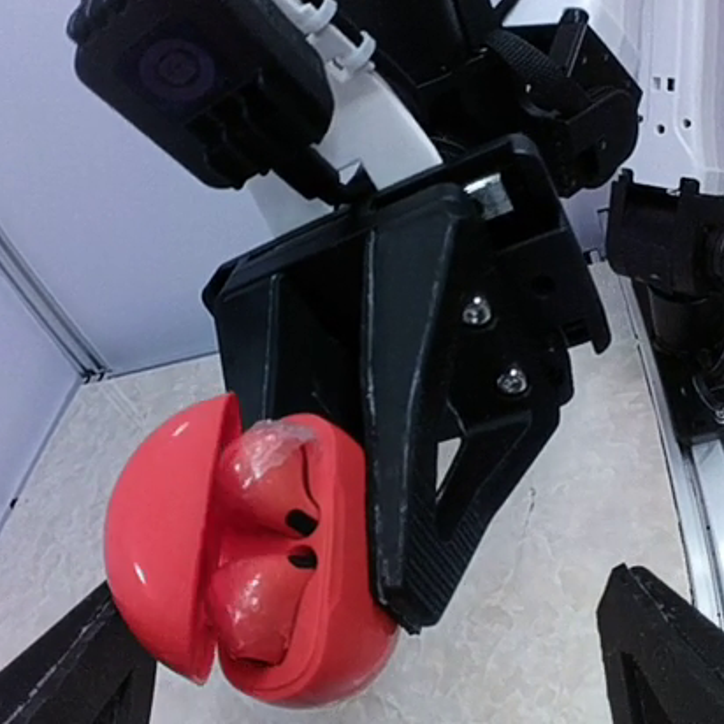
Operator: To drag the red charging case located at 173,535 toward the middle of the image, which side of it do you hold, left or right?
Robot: right
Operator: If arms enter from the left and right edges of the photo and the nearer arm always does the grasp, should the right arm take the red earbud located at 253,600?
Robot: no
